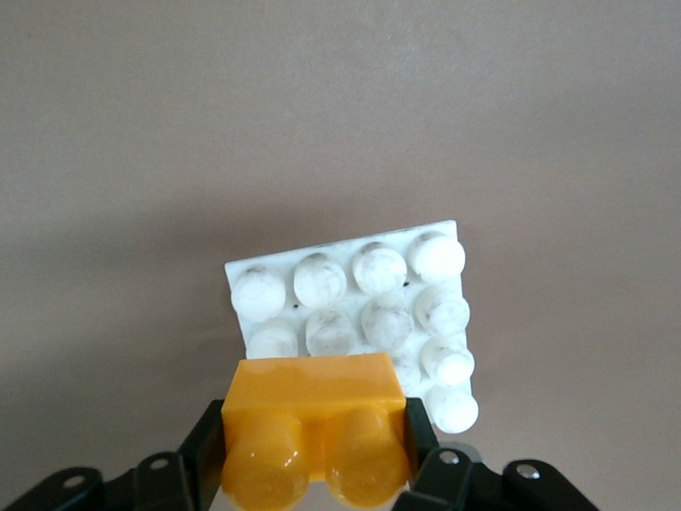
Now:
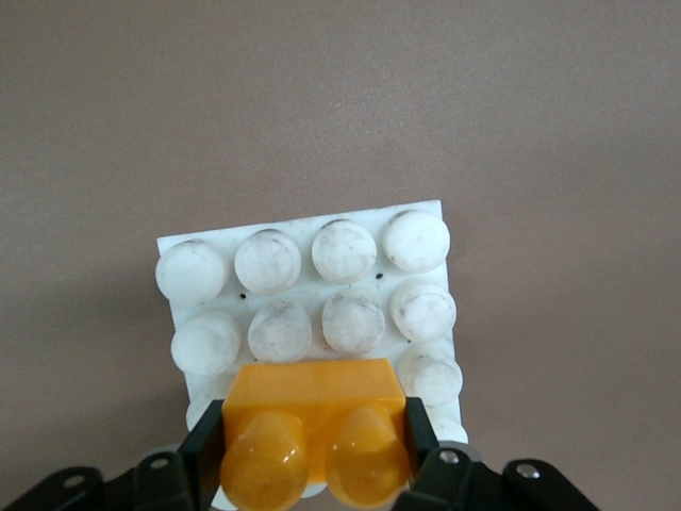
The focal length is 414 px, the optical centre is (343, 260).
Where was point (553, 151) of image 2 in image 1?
[550, 173]
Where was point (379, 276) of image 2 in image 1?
[405, 284]
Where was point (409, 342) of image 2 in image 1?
[431, 340]
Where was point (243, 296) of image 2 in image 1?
[296, 306]
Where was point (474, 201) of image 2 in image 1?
[482, 218]
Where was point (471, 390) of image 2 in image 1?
[482, 368]
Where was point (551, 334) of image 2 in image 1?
[545, 324]
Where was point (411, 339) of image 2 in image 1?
[433, 335]
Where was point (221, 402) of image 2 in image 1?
on the gripper
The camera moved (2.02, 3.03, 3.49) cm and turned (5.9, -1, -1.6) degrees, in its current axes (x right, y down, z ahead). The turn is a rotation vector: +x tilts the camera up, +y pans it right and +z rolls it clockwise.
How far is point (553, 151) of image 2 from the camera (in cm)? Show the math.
In image 1: (550, 173)
Lens distortion: small
Corrected for the turn = (550, 173) rotated by (-5.9, 1, 1.6) degrees = (558, 222)
Disparity in y = 222 - 151 = 71 px
Pixels from centre = 222 - 260 = -38 px
Depth = (focal length × move down - pixels from centre × move ahead) / disparity = (414 × 3.03 - (-38) × 3.49) / 71 = (1254.42 - (-132.62)) / 71 = 1387.04 / 71 = 19.5 cm
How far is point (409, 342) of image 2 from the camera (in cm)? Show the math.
In image 1: (431, 340)
Lens distortion: small
Corrected for the turn = (431, 340) rotated by (-5.9, 1, 1.6) degrees = (438, 388)
Disparity in y = 388 - 342 = 46 px
Pixels from centre = 388 - 260 = 128 px
Depth = (focal length × move down - pixels from centre × move ahead) / disparity = (414 × 3.03 - 128 × 3.49) / 46 = (1254.42 - 446.72) / 46 = 807.7 / 46 = 17.6 cm
